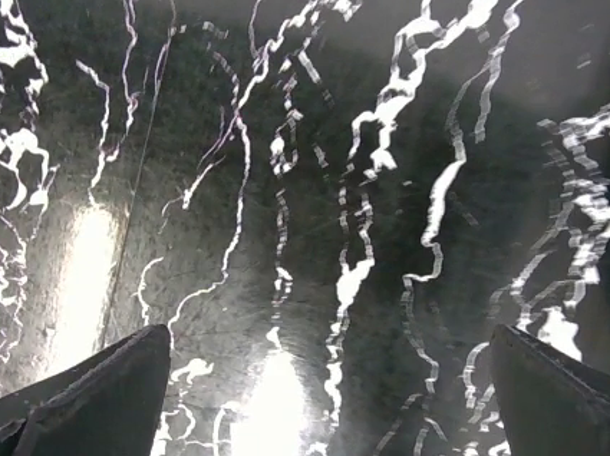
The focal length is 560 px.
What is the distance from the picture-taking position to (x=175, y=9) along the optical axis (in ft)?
0.995

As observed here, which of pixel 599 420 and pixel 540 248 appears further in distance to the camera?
pixel 540 248

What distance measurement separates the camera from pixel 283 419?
0.316m

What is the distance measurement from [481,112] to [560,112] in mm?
44

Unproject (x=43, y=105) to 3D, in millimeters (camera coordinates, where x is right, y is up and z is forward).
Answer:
(-137, 64, 307)

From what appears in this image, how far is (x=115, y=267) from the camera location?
312 millimetres

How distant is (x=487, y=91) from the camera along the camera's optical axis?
0.996ft

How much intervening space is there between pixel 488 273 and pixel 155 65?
0.212m

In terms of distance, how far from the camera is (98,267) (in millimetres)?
312

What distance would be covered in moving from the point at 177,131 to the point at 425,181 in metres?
0.136

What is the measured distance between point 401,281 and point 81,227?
0.177 meters

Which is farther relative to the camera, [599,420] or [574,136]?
[574,136]

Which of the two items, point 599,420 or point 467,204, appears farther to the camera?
point 467,204

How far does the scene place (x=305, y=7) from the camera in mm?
302

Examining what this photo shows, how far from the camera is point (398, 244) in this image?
0.309m

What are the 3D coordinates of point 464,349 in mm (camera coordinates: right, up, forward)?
(91, -69, 312)

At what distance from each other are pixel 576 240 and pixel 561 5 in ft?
0.418

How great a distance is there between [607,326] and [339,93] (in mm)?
202

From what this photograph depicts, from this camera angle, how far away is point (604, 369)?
312 mm

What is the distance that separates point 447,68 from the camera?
30.3 cm

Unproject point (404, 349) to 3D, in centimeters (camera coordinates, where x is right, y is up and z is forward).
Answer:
(5.6, -6.9, 31.3)
